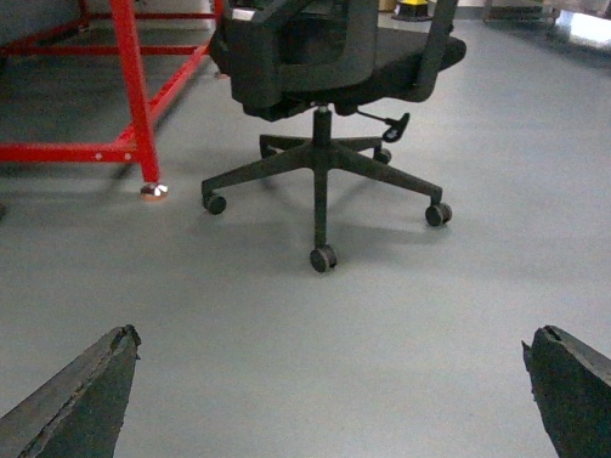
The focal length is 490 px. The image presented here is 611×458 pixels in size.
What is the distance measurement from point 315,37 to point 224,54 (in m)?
0.25

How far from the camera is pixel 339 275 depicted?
1.08 meters

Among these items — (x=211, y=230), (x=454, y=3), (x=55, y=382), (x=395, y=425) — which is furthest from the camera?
(x=211, y=230)

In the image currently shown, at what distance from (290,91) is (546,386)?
0.97 meters

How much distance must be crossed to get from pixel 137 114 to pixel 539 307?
3.449ft

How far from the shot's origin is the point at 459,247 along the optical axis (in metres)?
1.19

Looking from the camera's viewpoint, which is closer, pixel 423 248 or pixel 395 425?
pixel 395 425

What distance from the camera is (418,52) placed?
41.64 inches

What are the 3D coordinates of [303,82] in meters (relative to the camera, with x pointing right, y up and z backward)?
(-0.007, 0.295, -0.977)

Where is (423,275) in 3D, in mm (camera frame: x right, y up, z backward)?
(258, -102, -1092)

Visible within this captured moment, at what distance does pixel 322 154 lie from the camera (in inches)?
48.96

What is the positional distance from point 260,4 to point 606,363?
106.3cm

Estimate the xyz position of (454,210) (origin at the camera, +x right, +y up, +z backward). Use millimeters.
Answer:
(403, 50, -1344)

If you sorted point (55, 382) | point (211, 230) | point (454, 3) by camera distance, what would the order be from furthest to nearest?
point (211, 230) > point (454, 3) > point (55, 382)

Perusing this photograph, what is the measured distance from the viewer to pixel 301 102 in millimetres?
1119

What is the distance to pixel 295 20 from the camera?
978 millimetres

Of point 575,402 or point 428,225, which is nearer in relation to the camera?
point 575,402

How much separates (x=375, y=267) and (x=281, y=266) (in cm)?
21.4

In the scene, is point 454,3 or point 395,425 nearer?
point 395,425

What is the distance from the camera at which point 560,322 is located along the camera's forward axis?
38.36 inches

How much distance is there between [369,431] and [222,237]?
0.62m

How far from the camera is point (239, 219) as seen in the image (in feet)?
4.21

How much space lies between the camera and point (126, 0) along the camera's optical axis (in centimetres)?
111.0
